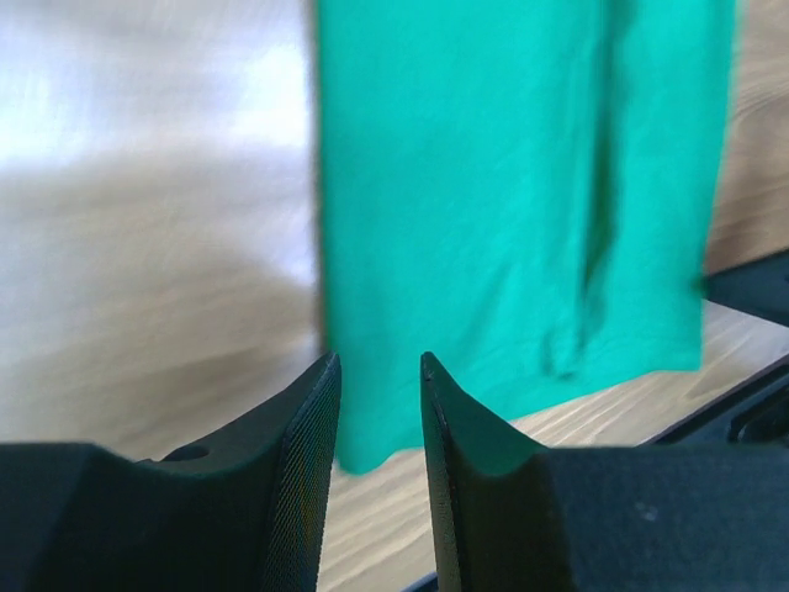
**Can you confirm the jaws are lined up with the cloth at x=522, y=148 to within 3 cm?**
no

